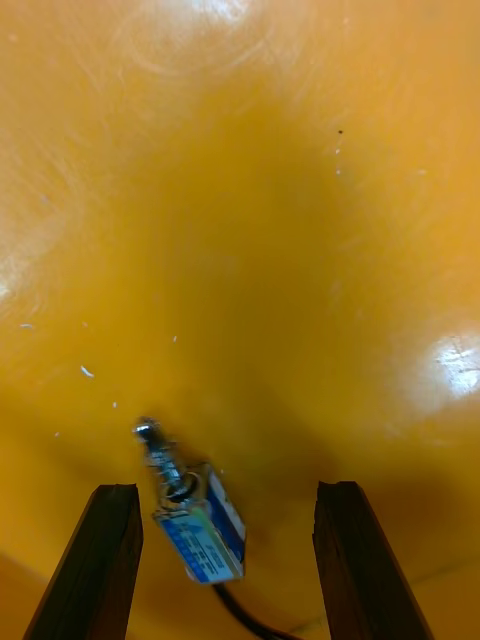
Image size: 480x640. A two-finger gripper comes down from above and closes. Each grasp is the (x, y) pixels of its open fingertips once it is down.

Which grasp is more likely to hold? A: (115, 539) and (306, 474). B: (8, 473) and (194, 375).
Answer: A

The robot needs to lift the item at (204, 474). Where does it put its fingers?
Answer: [[146, 526], [262, 483]]

